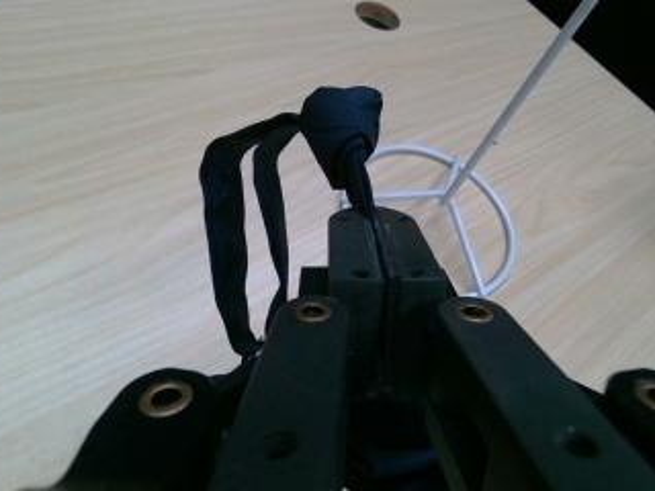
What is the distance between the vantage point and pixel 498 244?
333 millimetres

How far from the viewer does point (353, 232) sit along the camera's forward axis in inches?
4.25

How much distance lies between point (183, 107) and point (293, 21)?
0.525ft

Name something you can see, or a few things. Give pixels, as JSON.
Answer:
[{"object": "black hair tie", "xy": [340, 125]}]

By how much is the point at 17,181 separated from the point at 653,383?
0.314 m

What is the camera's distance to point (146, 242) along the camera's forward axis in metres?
0.266

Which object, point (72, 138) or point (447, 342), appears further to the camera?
point (72, 138)

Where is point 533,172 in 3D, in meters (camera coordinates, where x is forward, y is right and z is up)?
(0.388, 0.182, 0.064)

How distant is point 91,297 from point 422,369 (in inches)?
8.39

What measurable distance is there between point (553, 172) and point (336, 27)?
0.810 feet

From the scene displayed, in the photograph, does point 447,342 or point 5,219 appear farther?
point 5,219

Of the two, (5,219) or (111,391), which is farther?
(5,219)

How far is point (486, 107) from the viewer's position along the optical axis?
423 millimetres

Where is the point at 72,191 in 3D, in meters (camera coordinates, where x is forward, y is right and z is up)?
(0.272, -0.155, 0.033)

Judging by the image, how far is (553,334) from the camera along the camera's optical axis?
304mm

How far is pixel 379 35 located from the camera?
0.442m

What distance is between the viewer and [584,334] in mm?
310

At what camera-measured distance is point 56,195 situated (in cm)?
26.7
